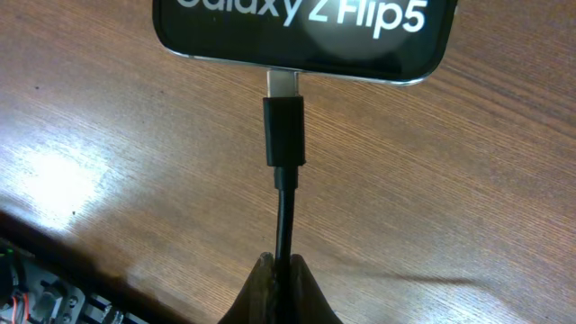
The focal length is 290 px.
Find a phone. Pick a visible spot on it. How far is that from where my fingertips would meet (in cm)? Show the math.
Where the fingertips would meet: at (284, 268), depth ≈ 9.5 cm
Phone: at (366, 40), depth ≈ 6.5 cm
Ahead = object depth - fingertip depth = 6.5 - 9.5 = -3.0 cm
Right of the fingertips ≈ 1.8 cm
Down from the fingertips ≈ -6.2 cm
Straight-line distance = √(ahead² + right² + down²) = √((-3.0)² + 1.8² + (-6.2)²) = 7.1 cm
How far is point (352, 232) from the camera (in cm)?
28.0
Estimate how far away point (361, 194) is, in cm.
27.9
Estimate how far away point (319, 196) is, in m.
0.285
